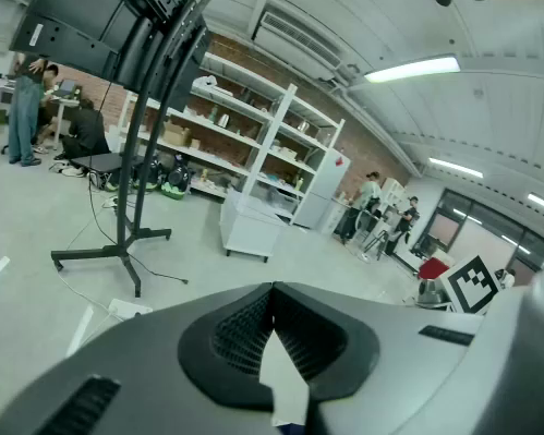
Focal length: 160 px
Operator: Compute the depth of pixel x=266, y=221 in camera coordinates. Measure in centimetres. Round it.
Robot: 142 centimetres
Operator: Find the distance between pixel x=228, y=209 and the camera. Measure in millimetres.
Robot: 1709 millimetres
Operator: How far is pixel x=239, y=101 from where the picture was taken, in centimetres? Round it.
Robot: 174 centimetres
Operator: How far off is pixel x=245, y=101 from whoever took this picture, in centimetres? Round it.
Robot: 184 centimetres
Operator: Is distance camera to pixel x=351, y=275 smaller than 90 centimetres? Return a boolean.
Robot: false
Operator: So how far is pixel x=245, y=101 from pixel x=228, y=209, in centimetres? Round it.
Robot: 145 centimetres
